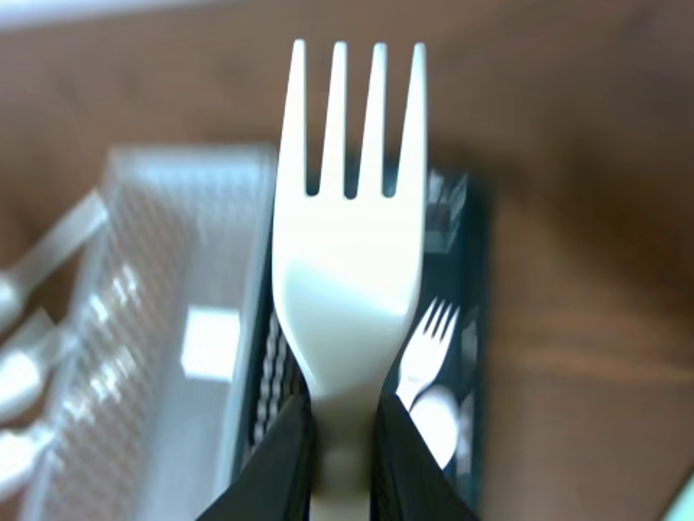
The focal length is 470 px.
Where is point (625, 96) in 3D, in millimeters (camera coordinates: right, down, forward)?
(199, -117, 335)

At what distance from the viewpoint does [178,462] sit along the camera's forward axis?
34.6 cm

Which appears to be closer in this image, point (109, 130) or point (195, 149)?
point (195, 149)

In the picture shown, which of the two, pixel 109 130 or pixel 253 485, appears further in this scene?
pixel 109 130

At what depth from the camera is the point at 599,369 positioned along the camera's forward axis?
0.295m

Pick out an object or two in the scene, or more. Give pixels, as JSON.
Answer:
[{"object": "white plastic fork", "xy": [352, 261]}]

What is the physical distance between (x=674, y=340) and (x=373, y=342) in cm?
28.2

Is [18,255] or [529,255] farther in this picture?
[18,255]

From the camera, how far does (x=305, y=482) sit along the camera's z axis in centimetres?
7.7

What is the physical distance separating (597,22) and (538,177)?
0.134m

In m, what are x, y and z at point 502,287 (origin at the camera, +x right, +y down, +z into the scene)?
(0.106, 0.018, 0.322)

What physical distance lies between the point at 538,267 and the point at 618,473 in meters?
0.132

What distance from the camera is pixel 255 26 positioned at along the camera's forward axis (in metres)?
0.438

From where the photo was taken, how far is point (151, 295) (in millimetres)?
326

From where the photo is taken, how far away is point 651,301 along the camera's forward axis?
29.7 cm

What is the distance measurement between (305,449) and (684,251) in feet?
1.035

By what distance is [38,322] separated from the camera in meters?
0.413

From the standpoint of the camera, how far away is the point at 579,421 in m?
0.290
